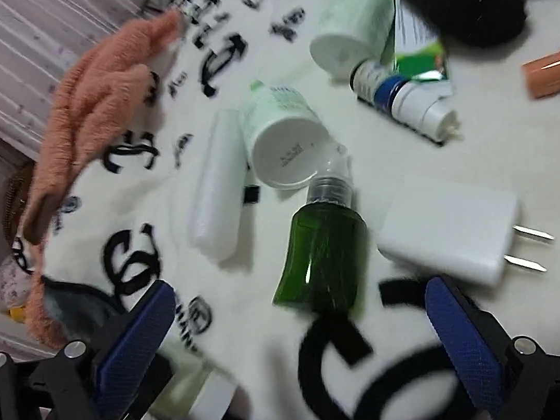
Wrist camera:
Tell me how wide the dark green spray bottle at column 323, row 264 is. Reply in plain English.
Looks like 0.035 meters.
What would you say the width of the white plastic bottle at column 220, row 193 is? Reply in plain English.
Something like 0.028 meters.
